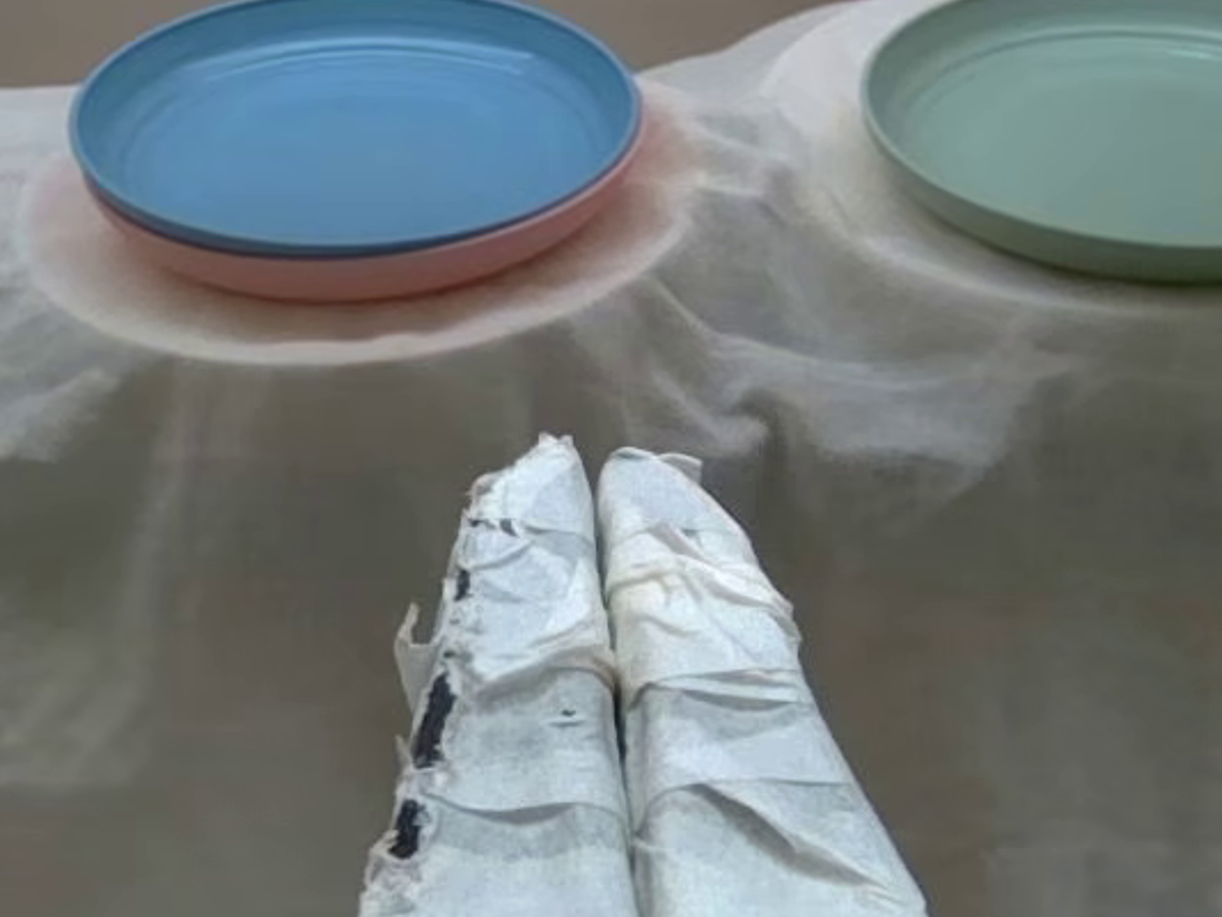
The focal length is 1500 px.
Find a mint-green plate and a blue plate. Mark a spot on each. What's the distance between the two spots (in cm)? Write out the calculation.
Mint-green plate: at (1154, 122), depth ≈ 52.3 cm
Blue plate: at (329, 122), depth ≈ 53.9 cm
Offset across the image ≈ 29.2 cm
Depth offset = 53.9 - 52.3 = 1.6 cm
Straight-line distance = √(offset across the image² + depth offset²) = √(29.2² + 1.6²) = 29.2 cm
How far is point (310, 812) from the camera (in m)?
0.464
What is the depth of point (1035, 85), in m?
0.546
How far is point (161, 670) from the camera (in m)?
0.448
